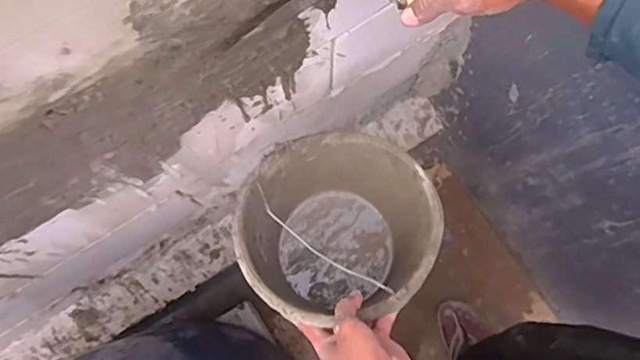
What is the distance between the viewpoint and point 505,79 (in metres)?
0.897

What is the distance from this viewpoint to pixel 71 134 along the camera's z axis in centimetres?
48.1

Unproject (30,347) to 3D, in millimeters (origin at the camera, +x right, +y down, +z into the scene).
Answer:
(-599, 348, 1086)

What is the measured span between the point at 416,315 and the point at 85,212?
94.5cm

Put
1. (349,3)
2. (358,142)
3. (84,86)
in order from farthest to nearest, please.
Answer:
1. (358,142)
2. (349,3)
3. (84,86)

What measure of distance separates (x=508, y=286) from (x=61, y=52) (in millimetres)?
1272

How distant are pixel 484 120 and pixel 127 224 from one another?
2.331ft

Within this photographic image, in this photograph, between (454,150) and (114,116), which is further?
(454,150)

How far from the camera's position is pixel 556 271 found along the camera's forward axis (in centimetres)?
115.6

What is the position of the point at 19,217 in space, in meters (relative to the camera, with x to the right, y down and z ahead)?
(-0.320, 0.040, 0.558)

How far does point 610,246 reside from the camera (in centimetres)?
90.4

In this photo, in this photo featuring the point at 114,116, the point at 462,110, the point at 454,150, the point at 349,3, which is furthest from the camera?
the point at 454,150

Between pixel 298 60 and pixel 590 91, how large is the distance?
0.417 m

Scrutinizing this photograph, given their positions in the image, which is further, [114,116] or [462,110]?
[462,110]

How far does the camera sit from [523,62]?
32.32 inches

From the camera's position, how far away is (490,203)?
131.0 cm

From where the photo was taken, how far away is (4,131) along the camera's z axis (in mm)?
416

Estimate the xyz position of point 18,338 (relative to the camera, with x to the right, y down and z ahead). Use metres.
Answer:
(-0.596, 0.313, 1.037)

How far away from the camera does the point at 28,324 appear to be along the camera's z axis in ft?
3.329

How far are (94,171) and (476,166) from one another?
2.984 ft

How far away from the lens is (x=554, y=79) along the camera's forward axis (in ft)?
2.577

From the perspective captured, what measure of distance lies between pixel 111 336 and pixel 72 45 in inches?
37.40

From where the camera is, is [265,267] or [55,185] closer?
[55,185]
